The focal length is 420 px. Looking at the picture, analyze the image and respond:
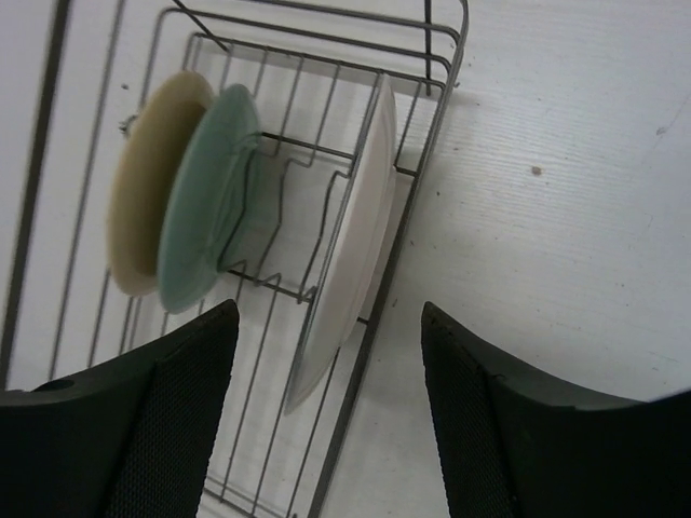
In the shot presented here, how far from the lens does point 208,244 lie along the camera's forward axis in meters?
0.244

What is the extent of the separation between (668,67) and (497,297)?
0.572 feet

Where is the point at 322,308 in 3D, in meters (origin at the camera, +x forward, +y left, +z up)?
(0.168, 0.009, -0.017)

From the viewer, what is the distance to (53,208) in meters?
0.425

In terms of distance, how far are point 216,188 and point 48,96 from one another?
31.9 cm

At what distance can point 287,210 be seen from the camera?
13.40 inches

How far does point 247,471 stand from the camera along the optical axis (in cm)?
37.1

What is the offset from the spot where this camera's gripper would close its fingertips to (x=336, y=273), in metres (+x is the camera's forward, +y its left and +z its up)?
(0.015, -0.003, 0.013)

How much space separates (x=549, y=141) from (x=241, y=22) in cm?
24.3

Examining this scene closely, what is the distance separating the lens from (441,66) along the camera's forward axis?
11.63 inches

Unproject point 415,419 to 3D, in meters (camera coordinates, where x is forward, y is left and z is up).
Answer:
(0.320, -0.053, -0.117)

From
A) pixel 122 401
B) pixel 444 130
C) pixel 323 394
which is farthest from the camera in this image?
pixel 323 394

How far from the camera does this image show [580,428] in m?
0.048

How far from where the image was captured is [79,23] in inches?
15.69

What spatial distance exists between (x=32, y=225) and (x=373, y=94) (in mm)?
379

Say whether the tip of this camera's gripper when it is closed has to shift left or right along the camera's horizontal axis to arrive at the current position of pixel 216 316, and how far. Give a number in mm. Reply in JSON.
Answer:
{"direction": "left", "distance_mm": 33}

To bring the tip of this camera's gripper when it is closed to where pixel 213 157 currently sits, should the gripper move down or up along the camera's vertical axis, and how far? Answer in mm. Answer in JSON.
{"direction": "up", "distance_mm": 74}

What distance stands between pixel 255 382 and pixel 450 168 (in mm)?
236

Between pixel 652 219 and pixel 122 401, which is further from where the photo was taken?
pixel 652 219

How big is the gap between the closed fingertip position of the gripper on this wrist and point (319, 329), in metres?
0.026

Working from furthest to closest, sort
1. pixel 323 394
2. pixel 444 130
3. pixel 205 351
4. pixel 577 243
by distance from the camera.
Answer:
pixel 323 394
pixel 444 130
pixel 577 243
pixel 205 351

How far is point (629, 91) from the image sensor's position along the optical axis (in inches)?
10.31

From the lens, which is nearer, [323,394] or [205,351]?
[205,351]

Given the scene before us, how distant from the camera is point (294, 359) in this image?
13.74 inches

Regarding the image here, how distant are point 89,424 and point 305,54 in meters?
0.319

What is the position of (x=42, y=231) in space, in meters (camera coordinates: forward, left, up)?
(0.432, 0.313, 0.035)

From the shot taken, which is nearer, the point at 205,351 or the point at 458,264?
the point at 205,351
